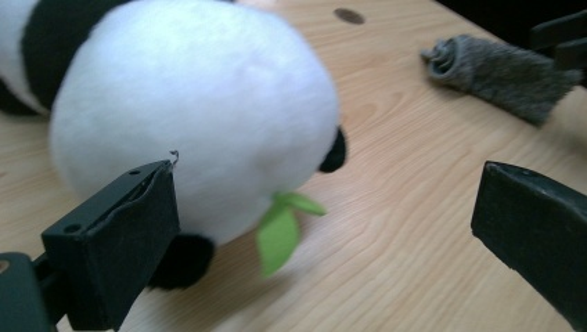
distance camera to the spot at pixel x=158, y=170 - 0.082 meters
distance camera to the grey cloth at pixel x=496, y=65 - 0.342 meters
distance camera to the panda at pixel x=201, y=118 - 0.109 meters
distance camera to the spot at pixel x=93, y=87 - 0.106 meters
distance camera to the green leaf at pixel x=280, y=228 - 0.132 meters
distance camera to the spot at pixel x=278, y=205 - 0.140 meters
